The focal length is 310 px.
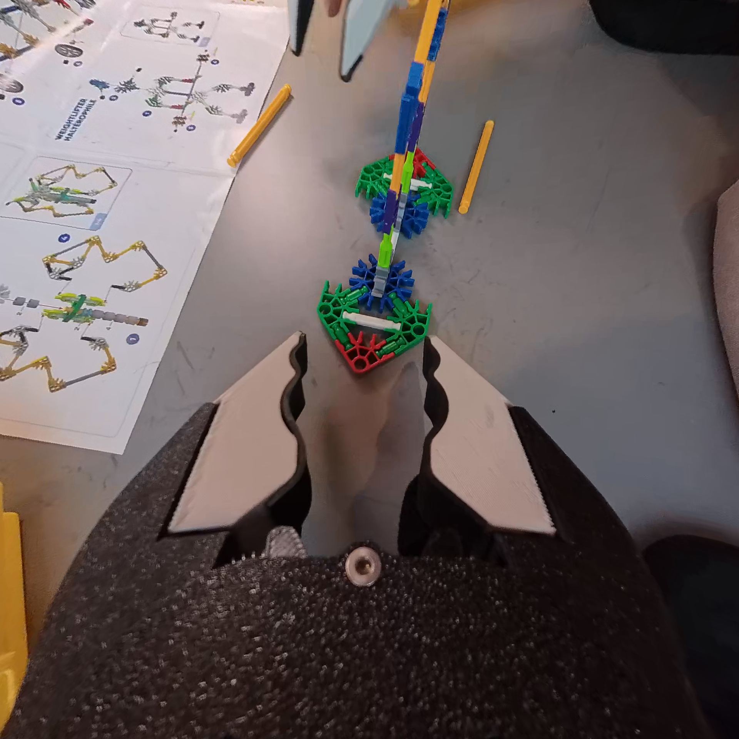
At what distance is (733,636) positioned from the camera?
0.389 feet

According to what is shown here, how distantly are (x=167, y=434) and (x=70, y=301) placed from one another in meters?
0.104

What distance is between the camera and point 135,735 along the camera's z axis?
0.120ft

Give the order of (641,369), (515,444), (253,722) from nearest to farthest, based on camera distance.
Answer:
(253,722) < (515,444) < (641,369)

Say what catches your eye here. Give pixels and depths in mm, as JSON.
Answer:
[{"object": "grey table", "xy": [560, 280], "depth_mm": 192}, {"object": "printed instruction sheet", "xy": [99, 199], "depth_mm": 205}]

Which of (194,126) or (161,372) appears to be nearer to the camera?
(161,372)

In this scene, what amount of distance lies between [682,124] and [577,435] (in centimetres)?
26.8

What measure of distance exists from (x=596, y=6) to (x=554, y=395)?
1.206ft

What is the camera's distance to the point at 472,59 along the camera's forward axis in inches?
10.22

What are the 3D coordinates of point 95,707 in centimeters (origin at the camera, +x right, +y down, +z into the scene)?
(-3.4, 4.2, 3.8)

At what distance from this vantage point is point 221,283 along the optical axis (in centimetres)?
18.8

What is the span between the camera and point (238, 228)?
0.201 metres

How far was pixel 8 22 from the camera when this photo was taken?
229 millimetres

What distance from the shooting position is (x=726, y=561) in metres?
0.129

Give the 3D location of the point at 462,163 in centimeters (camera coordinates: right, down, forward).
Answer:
(6.6, -14.7, 22.2)

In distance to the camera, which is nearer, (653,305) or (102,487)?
(102,487)

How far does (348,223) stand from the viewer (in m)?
0.204

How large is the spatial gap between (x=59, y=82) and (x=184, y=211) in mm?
167
